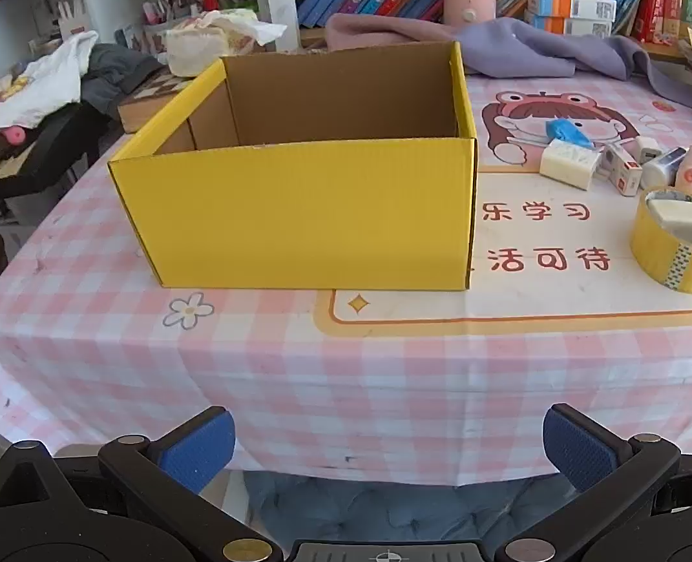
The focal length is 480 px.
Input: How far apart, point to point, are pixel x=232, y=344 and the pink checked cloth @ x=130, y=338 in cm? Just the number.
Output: 8.8
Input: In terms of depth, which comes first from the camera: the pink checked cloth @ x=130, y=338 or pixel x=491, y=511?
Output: pink checked cloth @ x=130, y=338
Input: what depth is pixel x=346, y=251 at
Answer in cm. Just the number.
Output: 32.2
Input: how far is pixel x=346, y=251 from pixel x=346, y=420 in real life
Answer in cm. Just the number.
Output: 12.8
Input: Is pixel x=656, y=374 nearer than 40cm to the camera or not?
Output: yes
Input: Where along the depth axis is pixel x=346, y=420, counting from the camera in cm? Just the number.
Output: 35.3
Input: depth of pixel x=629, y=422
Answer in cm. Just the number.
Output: 31.5
